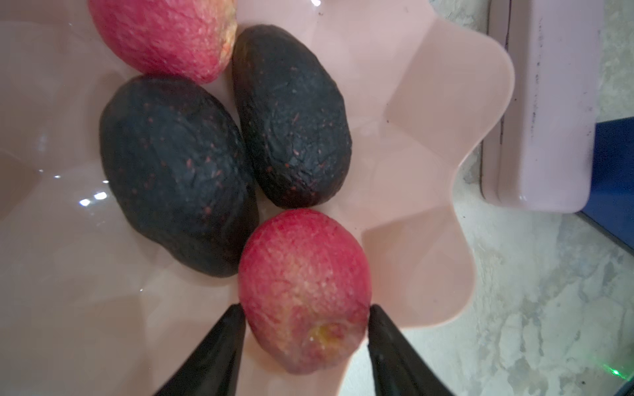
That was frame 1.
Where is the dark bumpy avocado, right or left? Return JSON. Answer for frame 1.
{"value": "left"}
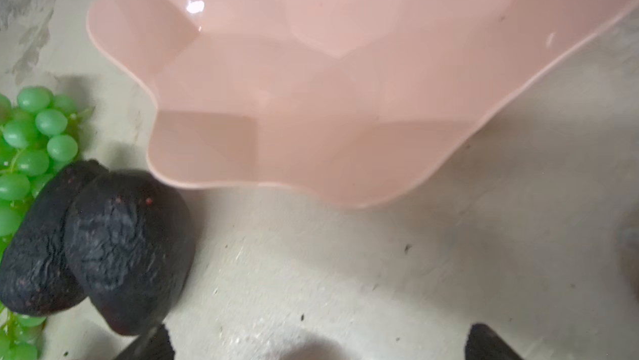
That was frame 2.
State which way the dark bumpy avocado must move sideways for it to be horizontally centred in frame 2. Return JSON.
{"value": "right"}
